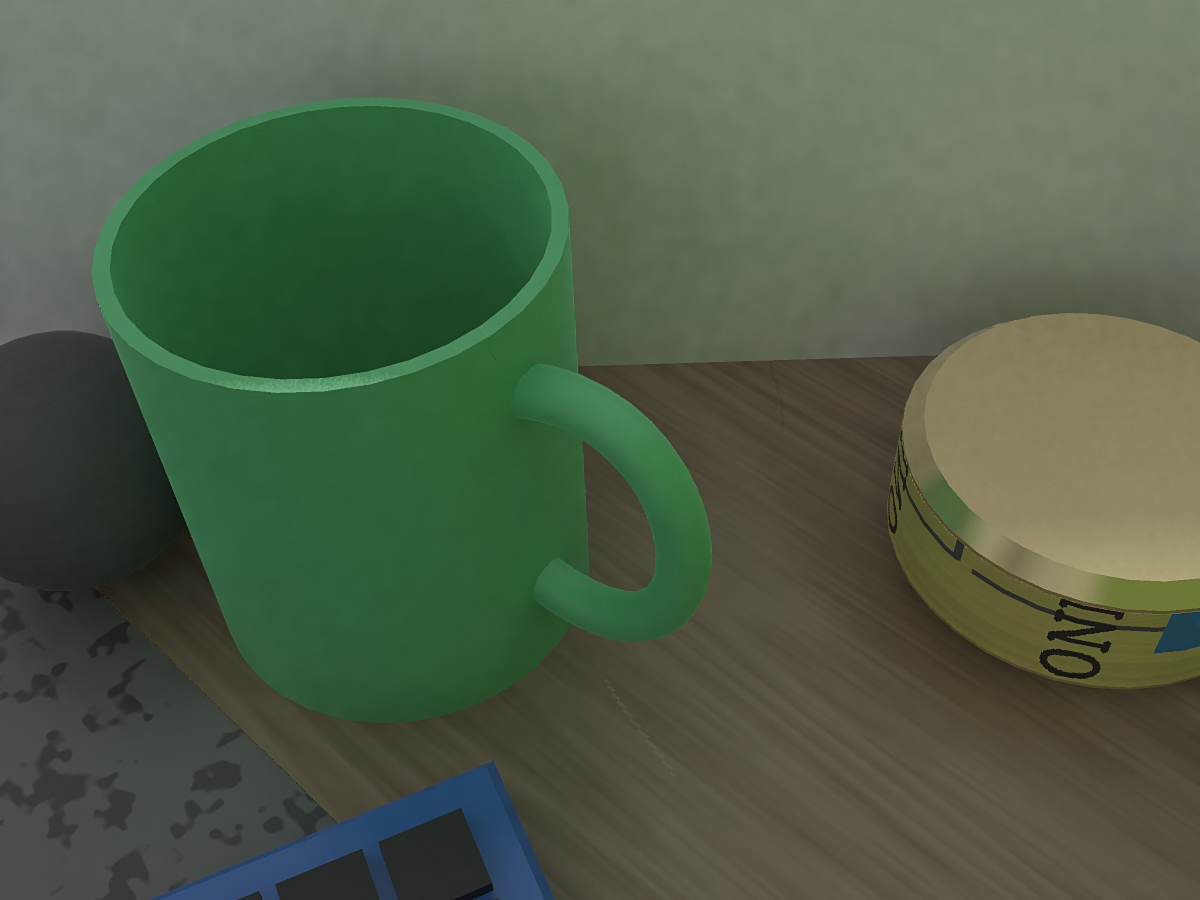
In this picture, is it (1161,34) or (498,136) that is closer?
(498,136)

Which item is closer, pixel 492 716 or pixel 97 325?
pixel 492 716

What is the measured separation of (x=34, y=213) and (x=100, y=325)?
1.39 inches

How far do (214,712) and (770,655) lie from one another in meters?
0.118

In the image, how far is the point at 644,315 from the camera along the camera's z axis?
1.104 ft

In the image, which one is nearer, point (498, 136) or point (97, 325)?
point (498, 136)

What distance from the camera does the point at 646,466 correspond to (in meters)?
0.220

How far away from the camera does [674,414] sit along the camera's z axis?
0.336 meters

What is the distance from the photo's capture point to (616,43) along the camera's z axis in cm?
28.1

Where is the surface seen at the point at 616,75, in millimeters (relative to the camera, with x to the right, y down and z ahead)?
(4, -81, 287)

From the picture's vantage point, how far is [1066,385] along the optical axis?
0.948 feet

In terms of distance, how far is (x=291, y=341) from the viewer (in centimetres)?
29.7

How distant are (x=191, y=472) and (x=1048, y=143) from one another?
199mm

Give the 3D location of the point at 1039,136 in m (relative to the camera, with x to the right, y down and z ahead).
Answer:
(0.099, -0.070, 0.299)

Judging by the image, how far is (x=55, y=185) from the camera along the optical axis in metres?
0.306

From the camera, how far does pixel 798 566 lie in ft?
0.990

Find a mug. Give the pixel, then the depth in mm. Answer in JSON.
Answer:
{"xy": [402, 471], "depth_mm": 224}
